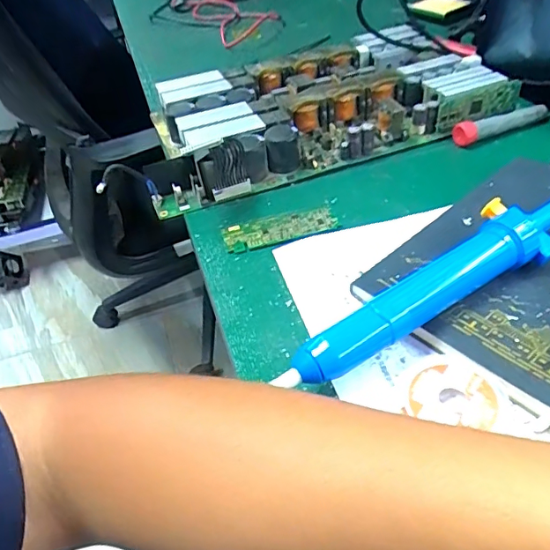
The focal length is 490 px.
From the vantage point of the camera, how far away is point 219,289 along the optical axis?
341mm

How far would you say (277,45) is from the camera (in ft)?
2.48

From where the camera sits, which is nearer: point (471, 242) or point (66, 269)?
point (471, 242)

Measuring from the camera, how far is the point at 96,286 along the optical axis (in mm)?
1541

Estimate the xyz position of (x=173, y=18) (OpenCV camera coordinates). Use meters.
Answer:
(-0.172, -0.435, 0.829)

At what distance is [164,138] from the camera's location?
51.0cm

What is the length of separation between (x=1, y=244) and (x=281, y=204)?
139.6 centimetres

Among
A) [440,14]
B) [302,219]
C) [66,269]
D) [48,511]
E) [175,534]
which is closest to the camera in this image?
[175,534]

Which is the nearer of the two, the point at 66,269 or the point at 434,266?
the point at 434,266

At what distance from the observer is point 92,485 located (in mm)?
210

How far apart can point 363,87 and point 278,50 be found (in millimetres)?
345

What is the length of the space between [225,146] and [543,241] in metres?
0.24

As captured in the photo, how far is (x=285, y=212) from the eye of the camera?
392 millimetres

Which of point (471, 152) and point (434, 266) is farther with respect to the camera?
point (471, 152)

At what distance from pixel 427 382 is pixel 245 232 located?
7.10 inches

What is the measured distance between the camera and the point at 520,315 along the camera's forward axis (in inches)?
11.21

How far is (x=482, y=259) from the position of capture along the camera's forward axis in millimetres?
292

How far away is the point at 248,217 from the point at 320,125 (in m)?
0.15

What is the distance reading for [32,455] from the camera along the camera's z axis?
221 millimetres

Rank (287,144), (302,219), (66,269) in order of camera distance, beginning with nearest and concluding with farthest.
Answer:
(302,219), (287,144), (66,269)

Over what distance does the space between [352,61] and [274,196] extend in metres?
0.24

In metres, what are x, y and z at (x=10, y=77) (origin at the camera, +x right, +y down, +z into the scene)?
(-0.434, -0.324, 0.804)

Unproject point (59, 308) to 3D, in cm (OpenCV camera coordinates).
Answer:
(-66.2, 10.4, 150.5)
